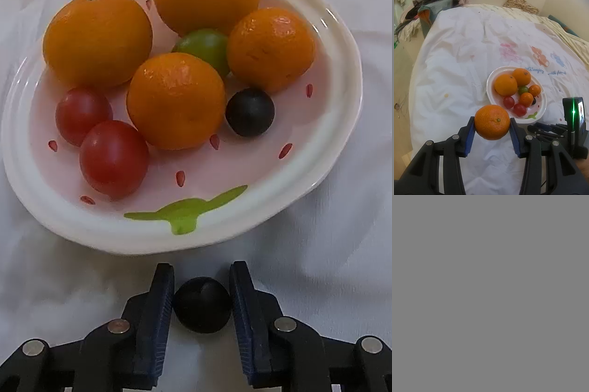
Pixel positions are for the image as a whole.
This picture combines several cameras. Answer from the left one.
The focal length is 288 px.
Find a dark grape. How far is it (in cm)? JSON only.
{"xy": [249, 112], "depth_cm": 12.2}
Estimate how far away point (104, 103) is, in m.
0.136
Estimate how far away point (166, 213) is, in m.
0.115
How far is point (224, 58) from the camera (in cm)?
12.6
